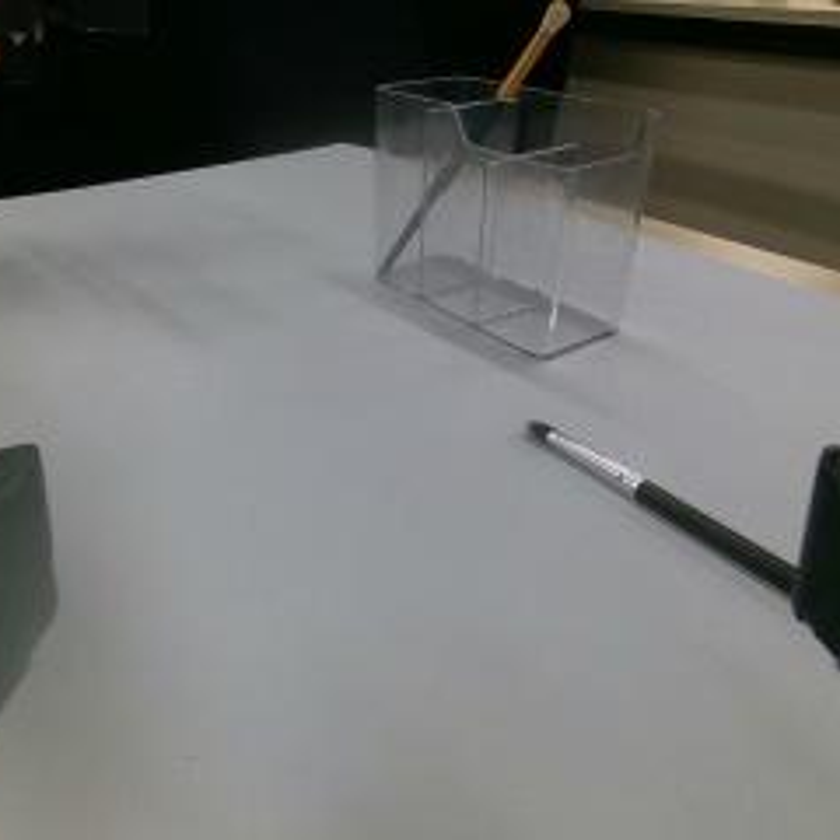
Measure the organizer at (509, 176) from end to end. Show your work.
Physical span ≈ 13.1 cm
Opposite edges: (375, 194), (634, 240)
Span in pixels = √((634 - 375)² + (240 - 194)²) = 263 px
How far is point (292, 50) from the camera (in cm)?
105.2
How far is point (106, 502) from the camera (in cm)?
25.9
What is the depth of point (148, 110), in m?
0.96
